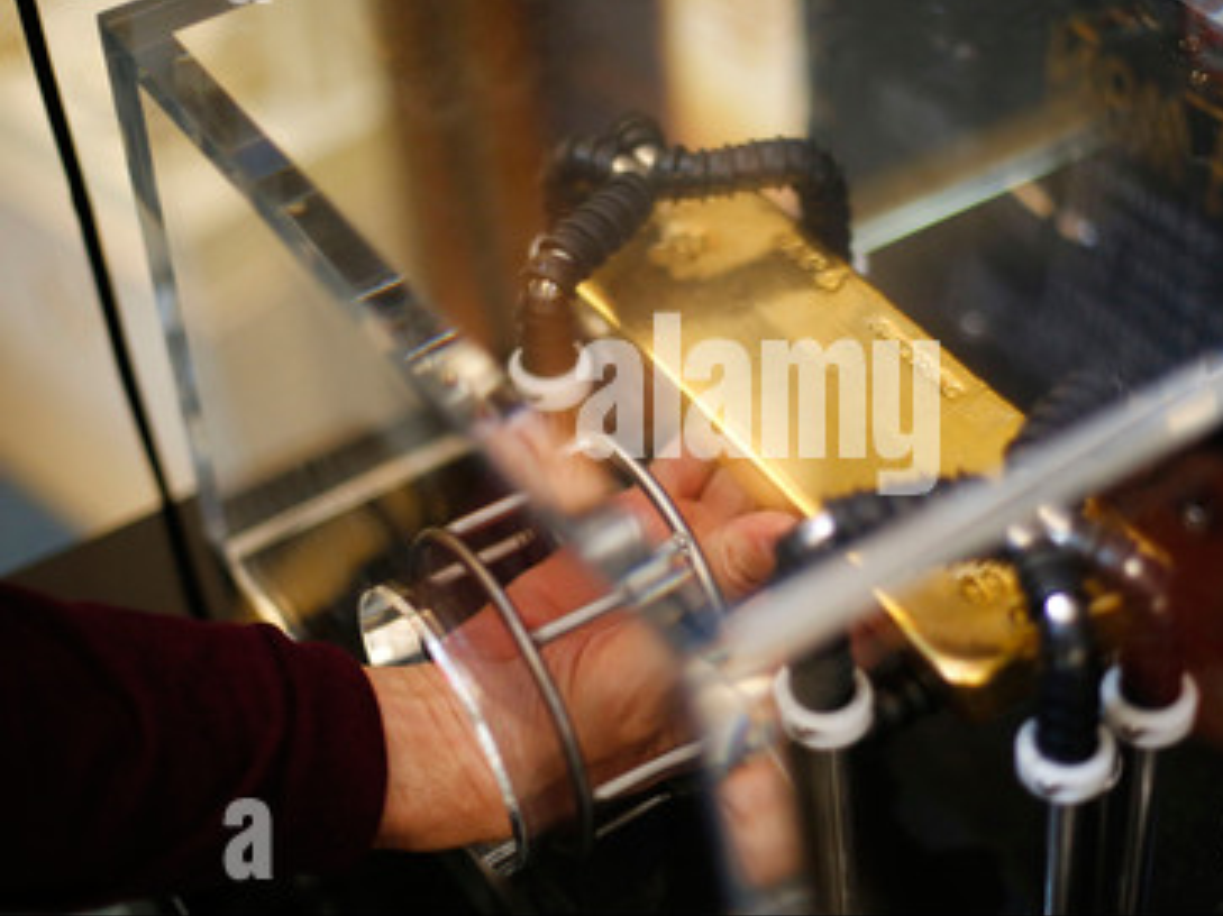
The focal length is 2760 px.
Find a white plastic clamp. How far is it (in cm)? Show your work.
Location: (1066, 776)
Edge pixels: (1019, 762), (1116, 776)
Span in pixels = √((1116 - 1019)² + (776 - 762)²) = 98 px
Physical span ≈ 4.2 cm
Depth = focal length × physical span / span in pixels = 2760 × 4.2 / 98 = 118.3 cm
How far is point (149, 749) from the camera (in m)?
1.18
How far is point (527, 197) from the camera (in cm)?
141.5
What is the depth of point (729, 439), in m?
1.28
